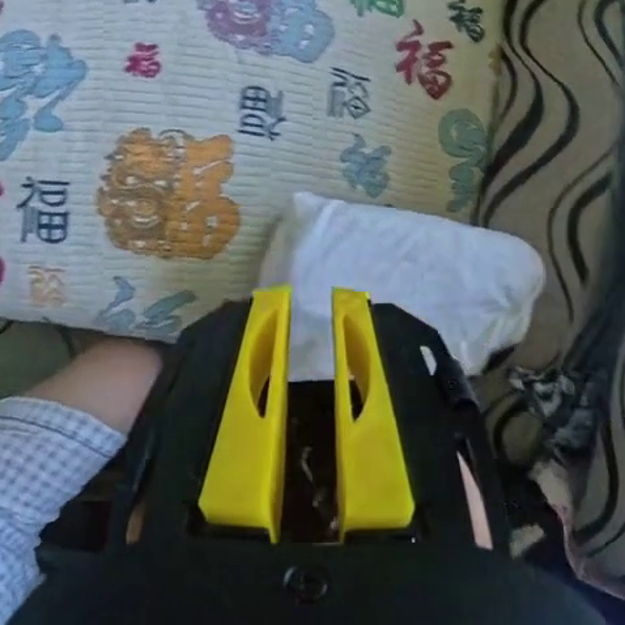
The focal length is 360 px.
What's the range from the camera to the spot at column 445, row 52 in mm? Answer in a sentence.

Looking through the camera, the spot at column 445, row 52 is about 420 mm away.

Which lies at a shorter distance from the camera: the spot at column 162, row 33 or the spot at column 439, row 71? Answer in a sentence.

The spot at column 162, row 33 and the spot at column 439, row 71 differ in depth, and the closer of them is the spot at column 162, row 33.

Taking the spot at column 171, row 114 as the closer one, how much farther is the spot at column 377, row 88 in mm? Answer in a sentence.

Along the optical axis, the spot at column 377, row 88 is offset behind the spot at column 171, row 114 by 58 mm.

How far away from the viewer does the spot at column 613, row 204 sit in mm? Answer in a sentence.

The distance from the camera to the spot at column 613, row 204 comes out to 329 mm.

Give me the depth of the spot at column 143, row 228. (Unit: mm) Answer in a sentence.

The spot at column 143, row 228 has a depth from the camera of 387 mm.

